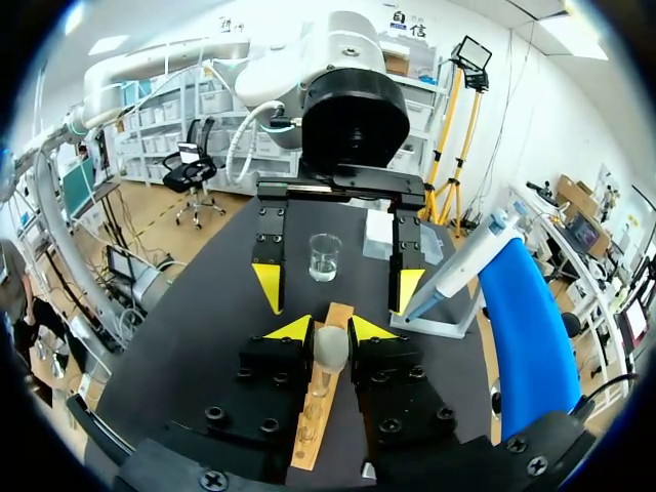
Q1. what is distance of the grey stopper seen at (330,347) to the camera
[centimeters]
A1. 8.2

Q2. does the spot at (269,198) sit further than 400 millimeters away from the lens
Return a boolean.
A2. False

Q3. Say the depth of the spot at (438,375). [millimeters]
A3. 292

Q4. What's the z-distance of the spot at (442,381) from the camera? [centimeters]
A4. 28.1

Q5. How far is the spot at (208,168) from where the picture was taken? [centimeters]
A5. 161.7

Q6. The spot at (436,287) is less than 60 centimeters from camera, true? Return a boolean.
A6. True

